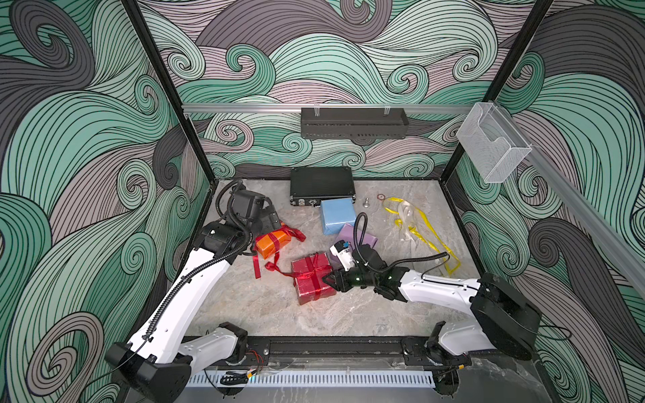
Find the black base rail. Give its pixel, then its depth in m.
(277, 346), 0.775 m
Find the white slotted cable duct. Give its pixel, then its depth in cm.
(387, 378), 70.8 cm
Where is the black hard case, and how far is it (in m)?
(315, 185), 1.161 m
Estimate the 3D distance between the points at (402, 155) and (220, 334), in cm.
102.9
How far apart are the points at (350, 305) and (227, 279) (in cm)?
45.8
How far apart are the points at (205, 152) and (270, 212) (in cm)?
67.5
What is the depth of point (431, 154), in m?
1.18
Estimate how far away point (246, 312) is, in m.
0.83
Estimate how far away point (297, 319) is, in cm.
81.8
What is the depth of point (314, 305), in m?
0.85
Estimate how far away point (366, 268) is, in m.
0.66
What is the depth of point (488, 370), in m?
0.72
